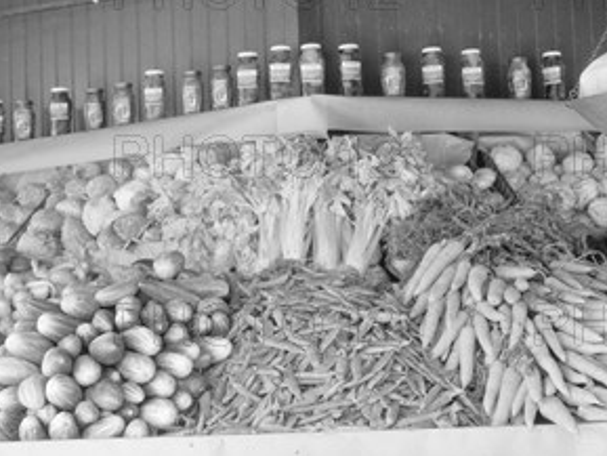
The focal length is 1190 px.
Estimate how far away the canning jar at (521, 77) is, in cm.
625.4
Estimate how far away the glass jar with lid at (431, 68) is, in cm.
608.6
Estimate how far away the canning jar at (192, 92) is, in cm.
625.4
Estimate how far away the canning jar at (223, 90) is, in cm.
616.4
